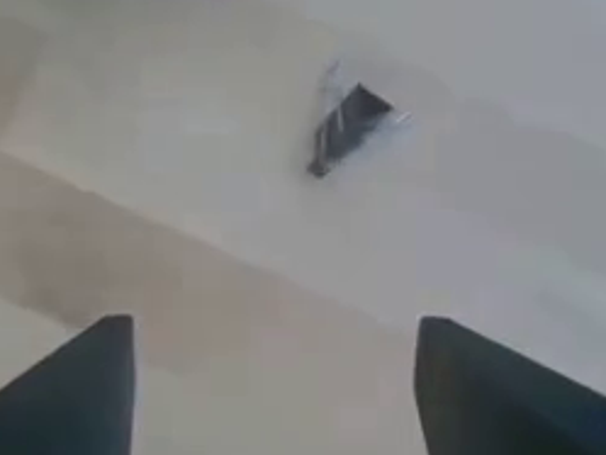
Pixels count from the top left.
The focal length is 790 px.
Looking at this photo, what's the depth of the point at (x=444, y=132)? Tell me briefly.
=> The depth is 0.309 m.
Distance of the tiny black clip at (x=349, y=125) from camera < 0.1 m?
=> no
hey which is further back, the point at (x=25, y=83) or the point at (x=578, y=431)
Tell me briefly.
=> The point at (x=25, y=83) is the farther one.
